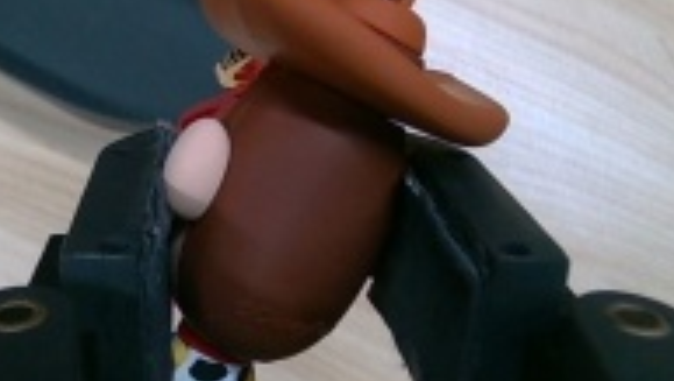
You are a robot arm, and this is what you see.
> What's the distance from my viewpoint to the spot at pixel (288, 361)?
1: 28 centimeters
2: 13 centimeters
1: 28 centimeters
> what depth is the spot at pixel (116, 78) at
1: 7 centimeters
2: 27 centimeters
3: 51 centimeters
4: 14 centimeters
2: 27 centimeters
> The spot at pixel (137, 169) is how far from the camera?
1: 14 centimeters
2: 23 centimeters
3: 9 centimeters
3: 9 centimeters
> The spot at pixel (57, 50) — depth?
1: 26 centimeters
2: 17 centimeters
1: 26 centimeters
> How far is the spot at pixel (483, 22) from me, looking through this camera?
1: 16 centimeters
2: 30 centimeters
2: 30 centimeters
